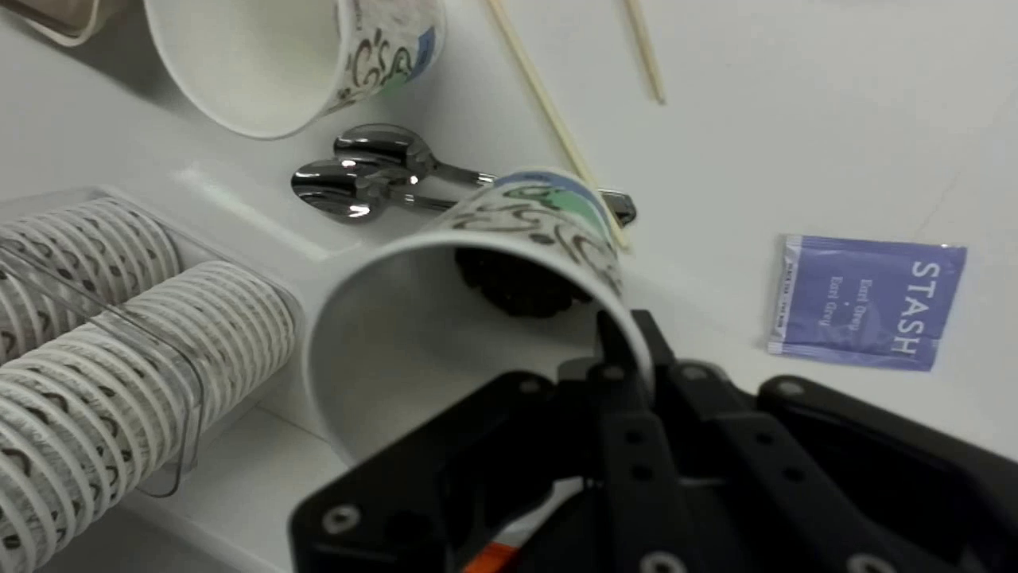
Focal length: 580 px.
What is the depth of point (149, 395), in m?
0.303
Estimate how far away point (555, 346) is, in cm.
23.3
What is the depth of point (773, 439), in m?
0.097
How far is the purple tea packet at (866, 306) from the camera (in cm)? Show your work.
Actual size ≈ 6.5 cm
Opposite edges: (861, 364), (872, 241)
Size in the image = √((872 - 861)² + (364 - 241)²) = 123 px
Depth = focal length × actual size / size in the image = 580 × 6.5 / 123 = 30.7 cm
